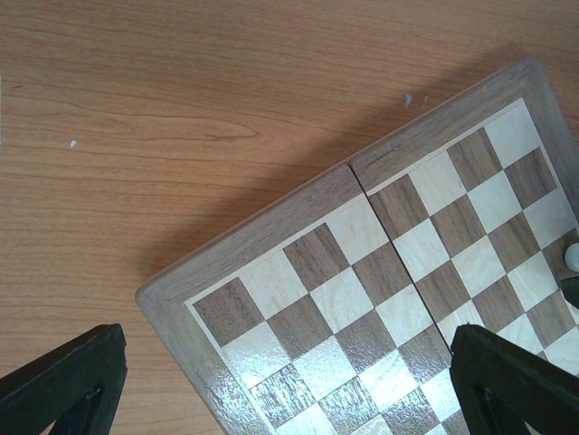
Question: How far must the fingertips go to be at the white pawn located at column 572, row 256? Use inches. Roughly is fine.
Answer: around 9 in

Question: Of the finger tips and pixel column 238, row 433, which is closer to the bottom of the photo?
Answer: pixel column 238, row 433

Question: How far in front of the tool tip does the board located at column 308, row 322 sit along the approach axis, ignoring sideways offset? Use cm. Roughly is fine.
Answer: around 9 cm

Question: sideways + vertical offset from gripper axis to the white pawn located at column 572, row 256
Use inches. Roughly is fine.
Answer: right 7 in and down 2 in

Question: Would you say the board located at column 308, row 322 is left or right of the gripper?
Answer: right

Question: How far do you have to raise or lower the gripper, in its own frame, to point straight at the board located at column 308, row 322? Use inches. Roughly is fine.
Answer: down 3 in

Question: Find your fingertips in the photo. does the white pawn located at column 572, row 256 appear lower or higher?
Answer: higher

